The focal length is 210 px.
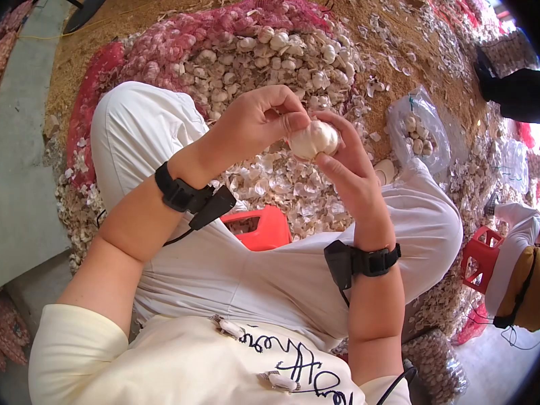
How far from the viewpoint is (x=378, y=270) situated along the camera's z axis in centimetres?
23.6

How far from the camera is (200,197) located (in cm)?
25.4

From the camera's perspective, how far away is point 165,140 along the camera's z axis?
12.24 inches

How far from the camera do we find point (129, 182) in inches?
10.10

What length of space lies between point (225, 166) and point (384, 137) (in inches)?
28.28

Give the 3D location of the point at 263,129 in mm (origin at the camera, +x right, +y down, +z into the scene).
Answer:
(-6, -75, 205)

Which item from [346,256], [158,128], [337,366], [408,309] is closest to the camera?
[337,366]

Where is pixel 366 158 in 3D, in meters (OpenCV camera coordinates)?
(0.113, -0.051, 0.220)

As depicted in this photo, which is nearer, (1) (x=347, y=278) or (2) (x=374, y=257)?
(2) (x=374, y=257)

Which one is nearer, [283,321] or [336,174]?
[336,174]

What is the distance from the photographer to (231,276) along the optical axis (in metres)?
0.31

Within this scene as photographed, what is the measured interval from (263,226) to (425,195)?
398 mm

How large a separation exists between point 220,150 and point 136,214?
135mm

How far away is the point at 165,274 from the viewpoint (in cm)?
29.8

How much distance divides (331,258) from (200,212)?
184 millimetres

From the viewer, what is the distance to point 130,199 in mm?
219

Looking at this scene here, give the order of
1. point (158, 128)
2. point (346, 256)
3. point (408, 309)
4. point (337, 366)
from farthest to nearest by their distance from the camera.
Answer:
point (408, 309)
point (158, 128)
point (346, 256)
point (337, 366)

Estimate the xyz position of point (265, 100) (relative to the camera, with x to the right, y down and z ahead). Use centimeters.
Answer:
(-0.3, -10.4, 19.5)

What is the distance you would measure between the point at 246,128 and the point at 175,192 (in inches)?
4.20

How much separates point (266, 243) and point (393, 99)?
72.2cm

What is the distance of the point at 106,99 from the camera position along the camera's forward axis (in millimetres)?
228

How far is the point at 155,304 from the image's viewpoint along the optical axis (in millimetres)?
274

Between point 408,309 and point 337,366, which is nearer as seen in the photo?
point 337,366
